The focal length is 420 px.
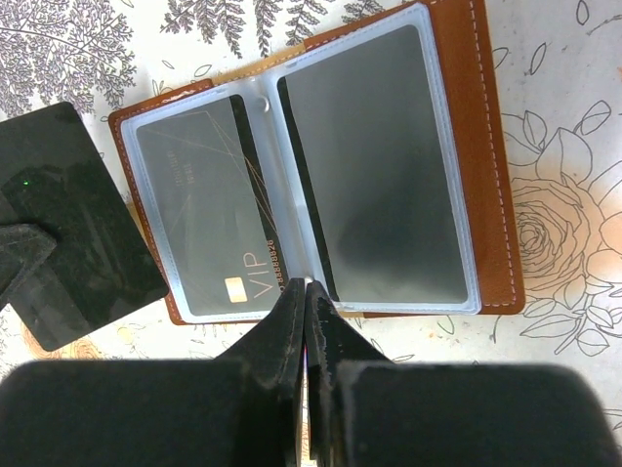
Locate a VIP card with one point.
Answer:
(203, 224)

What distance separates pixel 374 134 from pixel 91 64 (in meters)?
0.145

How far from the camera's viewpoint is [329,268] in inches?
6.33

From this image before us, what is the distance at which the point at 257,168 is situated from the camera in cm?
16.0

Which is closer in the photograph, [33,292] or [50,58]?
[33,292]

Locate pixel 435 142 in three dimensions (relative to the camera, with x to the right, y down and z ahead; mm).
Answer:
(37, -27, 126)

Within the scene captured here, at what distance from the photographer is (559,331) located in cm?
14.4

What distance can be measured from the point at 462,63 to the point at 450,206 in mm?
42

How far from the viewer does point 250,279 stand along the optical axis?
17.4cm

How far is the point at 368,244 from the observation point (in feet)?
0.486

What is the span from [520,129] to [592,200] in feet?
0.102

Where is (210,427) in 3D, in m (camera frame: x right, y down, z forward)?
(-0.007, 0.014, 0.031)

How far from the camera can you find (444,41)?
0.398 feet

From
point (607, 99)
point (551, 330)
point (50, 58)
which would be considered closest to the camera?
point (607, 99)

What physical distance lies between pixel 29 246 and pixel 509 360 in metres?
0.179

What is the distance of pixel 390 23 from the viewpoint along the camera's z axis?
0.124 meters

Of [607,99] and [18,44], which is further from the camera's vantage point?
[18,44]

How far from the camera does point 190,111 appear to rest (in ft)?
0.539
